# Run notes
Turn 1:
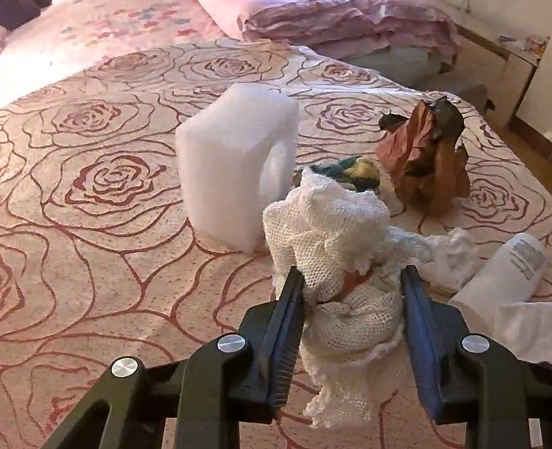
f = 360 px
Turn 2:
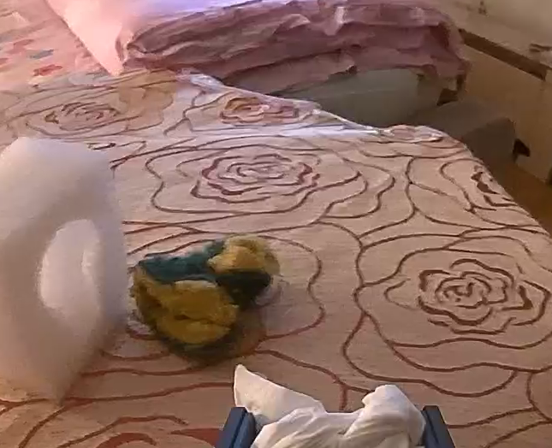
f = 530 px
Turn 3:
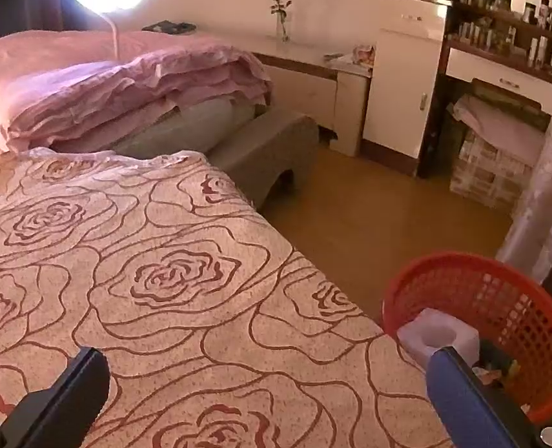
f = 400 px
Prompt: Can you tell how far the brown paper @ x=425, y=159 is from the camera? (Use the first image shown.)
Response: 225 millimetres.

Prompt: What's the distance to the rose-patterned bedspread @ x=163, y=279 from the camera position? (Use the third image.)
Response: 278 millimetres.

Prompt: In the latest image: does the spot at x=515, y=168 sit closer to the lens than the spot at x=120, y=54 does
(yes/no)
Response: No.

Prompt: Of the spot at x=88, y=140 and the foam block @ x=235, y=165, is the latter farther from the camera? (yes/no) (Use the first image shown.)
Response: No.

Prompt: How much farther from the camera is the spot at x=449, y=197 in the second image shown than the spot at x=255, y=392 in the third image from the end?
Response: 269 millimetres.

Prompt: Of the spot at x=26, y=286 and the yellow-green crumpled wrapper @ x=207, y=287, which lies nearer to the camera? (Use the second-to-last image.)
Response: The spot at x=26, y=286.

